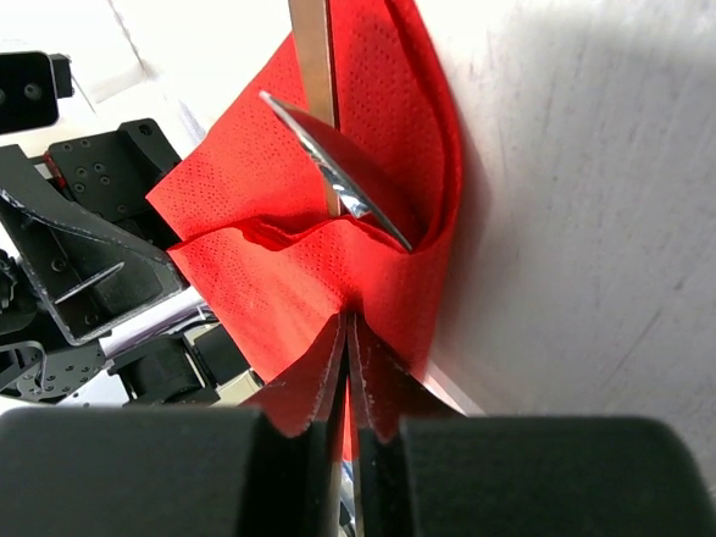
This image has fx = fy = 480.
Q1. i need the depth for the silvery metal utensils located at (332,171)
Measure in cm. Answer in JSON.
A1. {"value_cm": 8.9}

Q2. How far is the silvery metal utensils located at (332,171) away from the point at (709,164)? Measure in cm. Answer in JSON.
A2. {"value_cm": 5.9}

Q3. Give the depth of the point at (709,164) relative to the camera. Measure in cm. Answer in JSON.
A3. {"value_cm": 4.5}

Q4. Which one's nearer, the point at (318,403) or the point at (103,392)? Answer in JSON.
A4. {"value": "point at (318,403)"}

Q5. Can you estimate how far the point at (436,282) is from the point at (103,392)? Measure in cm. Answer in JSON.
A5. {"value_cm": 46.8}

Q6. How far does the camera sit from the point at (436,282)? Measure in cm. Answer in JSON.
A6. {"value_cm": 9.5}

